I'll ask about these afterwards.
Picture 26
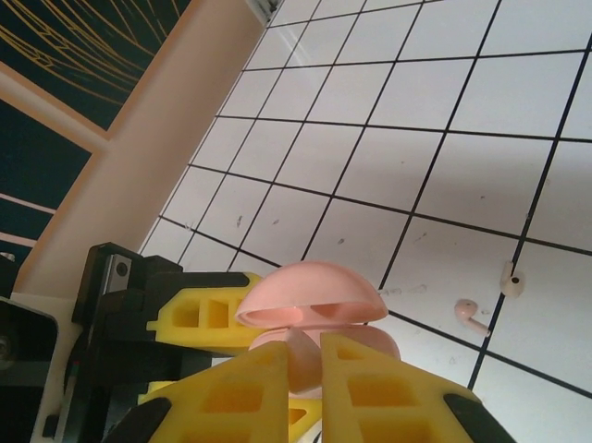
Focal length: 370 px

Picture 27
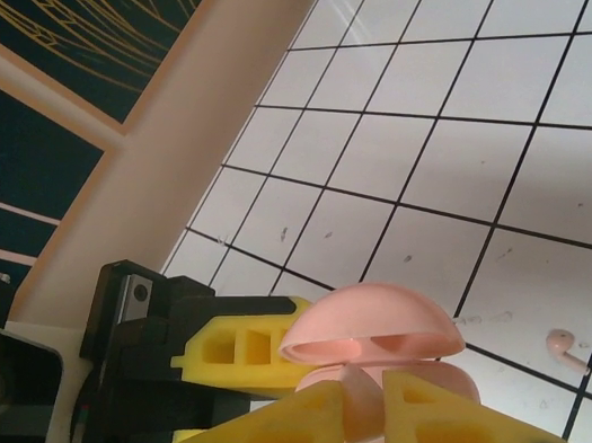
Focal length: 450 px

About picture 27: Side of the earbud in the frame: right.
